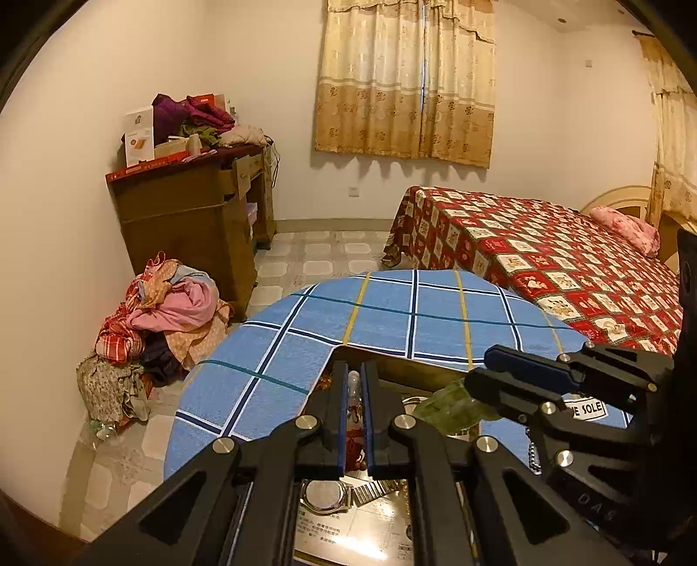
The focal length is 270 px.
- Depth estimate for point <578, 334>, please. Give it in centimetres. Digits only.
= 32.2
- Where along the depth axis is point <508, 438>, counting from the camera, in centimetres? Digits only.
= 21.4
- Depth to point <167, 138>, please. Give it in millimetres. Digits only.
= 848
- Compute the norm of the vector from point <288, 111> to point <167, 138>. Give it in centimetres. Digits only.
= 109.3
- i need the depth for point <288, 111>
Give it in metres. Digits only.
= 1.620
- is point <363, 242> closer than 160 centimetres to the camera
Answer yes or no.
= No.
